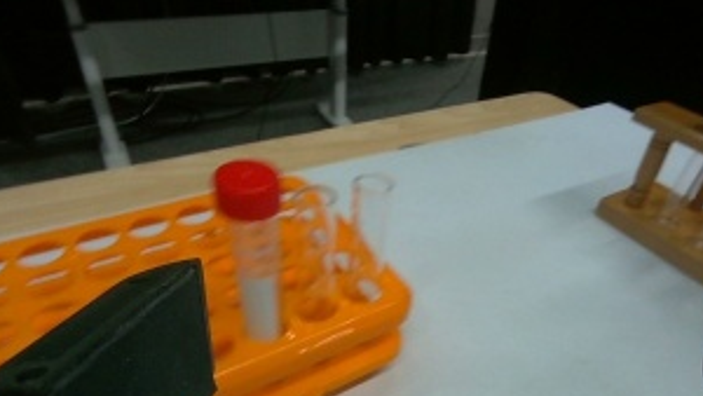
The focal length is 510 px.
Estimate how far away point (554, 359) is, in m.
0.270
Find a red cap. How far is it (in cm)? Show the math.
Position in the image: (247, 179)
Opposite edges: (216, 189), (280, 189)
Apparent span = 280 - 216 = 64 px
Actual span ≈ 1.8 cm
Depth = focal length × actual span / apparent span = 510 × 1.8 / 64 = 14.3 cm
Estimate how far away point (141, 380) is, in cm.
6.8
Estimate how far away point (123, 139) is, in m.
1.647
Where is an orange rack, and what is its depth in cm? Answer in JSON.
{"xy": [1, 289], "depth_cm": 20.8}
